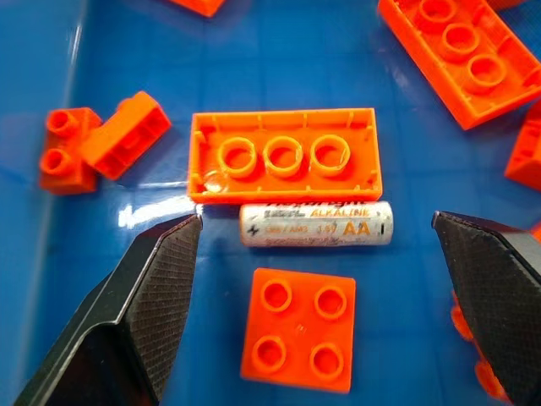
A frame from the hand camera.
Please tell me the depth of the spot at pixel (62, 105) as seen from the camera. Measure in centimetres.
13.7 centimeters.

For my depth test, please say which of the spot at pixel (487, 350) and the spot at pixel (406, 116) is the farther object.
The spot at pixel (406, 116).

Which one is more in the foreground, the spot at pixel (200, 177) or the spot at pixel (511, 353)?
The spot at pixel (511, 353).

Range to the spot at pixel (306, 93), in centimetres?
13.6 centimeters.

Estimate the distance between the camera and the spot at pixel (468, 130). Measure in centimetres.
12.6 centimeters.

